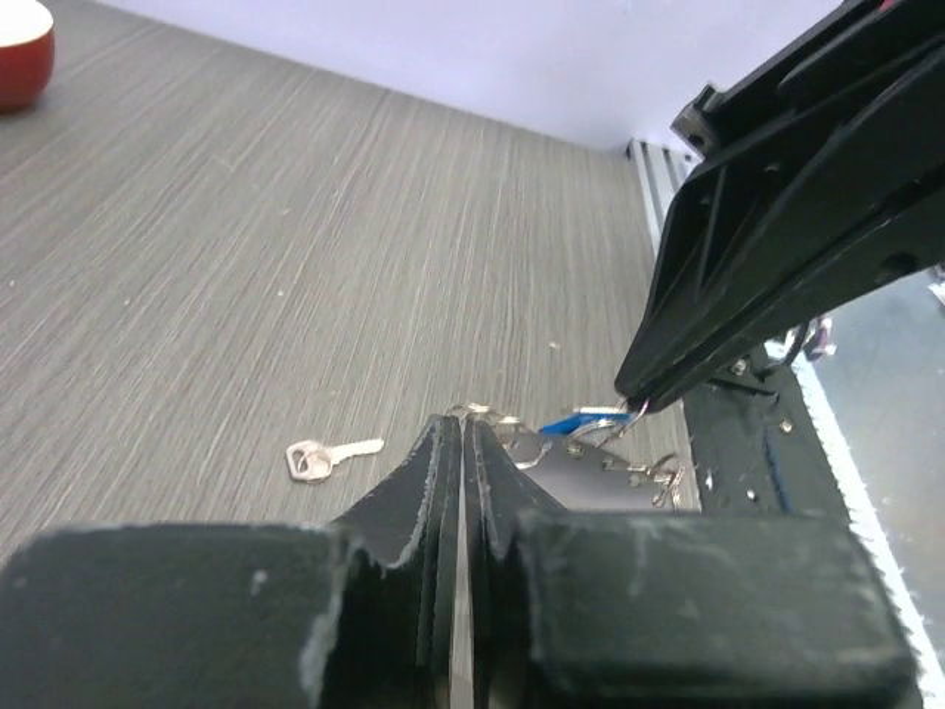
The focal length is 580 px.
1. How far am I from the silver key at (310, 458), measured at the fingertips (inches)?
I'd put it at 7.1 inches.
